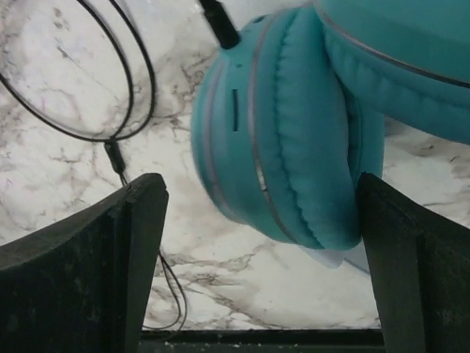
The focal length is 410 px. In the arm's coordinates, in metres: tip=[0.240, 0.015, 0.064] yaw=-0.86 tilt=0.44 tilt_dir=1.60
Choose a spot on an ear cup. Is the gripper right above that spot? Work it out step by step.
Ear cup: pixel (287, 137)
Going straight down, the gripper lands at: (304, 107)
Offset right in the image ≈ 0.016 m, after correcting for the viewing angle (in raw pixels, the point is left of the landing spot)
Offset up in the image ≈ 0.034 m, after correcting for the viewing angle (in raw pixels, the point is below the landing spot)
Image right, in the arm's axes = (cos(yaw), sin(yaw)) = (cos(-0.86), sin(-0.86)) = (0.652, -0.758)
Image up, in the arm's axes = (-sin(yaw), cos(yaw)) = (0.758, 0.652)
Move = offset right × image right + offset up × image up = 0.016 × (0.652, -0.758) + 0.034 × (0.758, 0.652) = (0.036, 0.010) m
New position = tip + move = (0.240, 0.015) + (0.036, 0.010) = (0.276, 0.025) m
Length of the move = √(0.036² + 0.010²) = 0.037 m
Lined up (within 0.02 m)? 0.037 ≥ 0.02, so no
